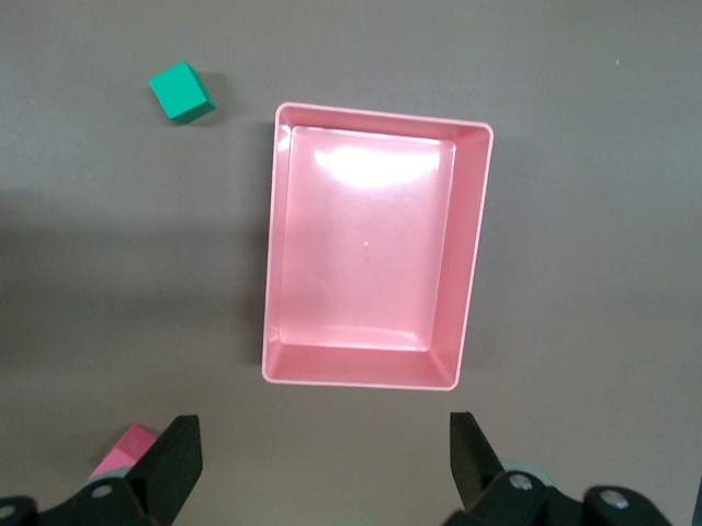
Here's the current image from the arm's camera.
How broad is the green cube @ (179, 88)? Close to 54 mm.
The green cube @ (179, 88) is how far from the camera? It's about 480 mm away.
